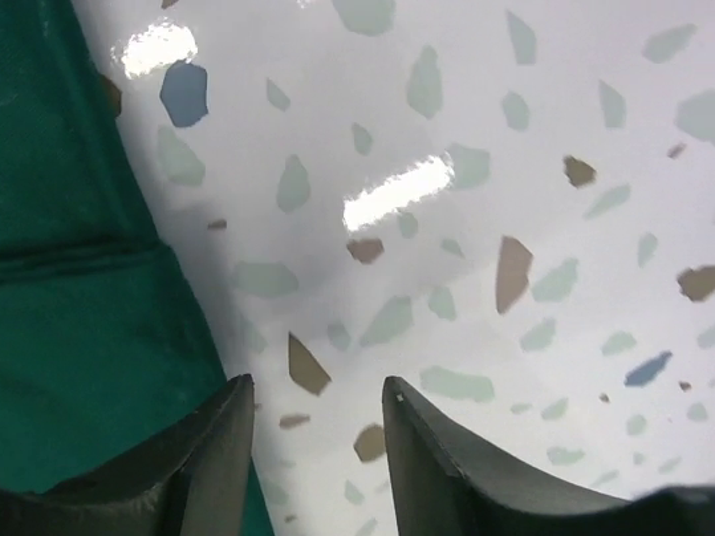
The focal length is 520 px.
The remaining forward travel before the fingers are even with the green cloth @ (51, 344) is 14 millimetres.
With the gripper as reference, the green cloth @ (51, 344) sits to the left.
